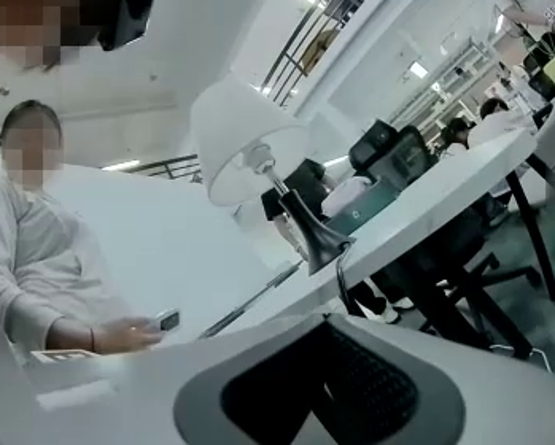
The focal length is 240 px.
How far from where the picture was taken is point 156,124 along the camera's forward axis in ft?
17.235

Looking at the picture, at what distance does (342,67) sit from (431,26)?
1606mm

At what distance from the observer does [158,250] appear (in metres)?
2.148

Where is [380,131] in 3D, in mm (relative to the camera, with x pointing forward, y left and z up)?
(1252, -592, 538)

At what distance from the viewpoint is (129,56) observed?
12.126 ft

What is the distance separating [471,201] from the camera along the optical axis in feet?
0.425

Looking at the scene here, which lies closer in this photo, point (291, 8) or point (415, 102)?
point (415, 102)

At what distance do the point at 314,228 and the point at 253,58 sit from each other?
5704 mm

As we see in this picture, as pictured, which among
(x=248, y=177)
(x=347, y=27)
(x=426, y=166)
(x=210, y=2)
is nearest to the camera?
(x=248, y=177)

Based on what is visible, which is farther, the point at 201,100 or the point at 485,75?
the point at 485,75

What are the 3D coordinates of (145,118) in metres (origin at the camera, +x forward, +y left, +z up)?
(4.960, 3.021, 2.214)

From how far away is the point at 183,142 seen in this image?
6.002 metres

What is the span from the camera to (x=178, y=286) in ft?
6.814

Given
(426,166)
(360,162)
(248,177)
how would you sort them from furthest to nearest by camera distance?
(360,162) → (426,166) → (248,177)

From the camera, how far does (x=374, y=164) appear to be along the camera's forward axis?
137.6 cm

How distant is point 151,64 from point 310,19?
315.1cm

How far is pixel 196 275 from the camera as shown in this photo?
2195mm

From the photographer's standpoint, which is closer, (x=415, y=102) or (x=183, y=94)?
(x=415, y=102)

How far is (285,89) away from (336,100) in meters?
1.144

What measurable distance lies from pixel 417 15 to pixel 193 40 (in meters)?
4.032

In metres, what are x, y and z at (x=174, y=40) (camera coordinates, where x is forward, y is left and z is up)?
(3.818, 2.127, 3.329)

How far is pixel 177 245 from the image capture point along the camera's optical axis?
7.415ft

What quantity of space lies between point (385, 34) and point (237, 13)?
10.007 feet
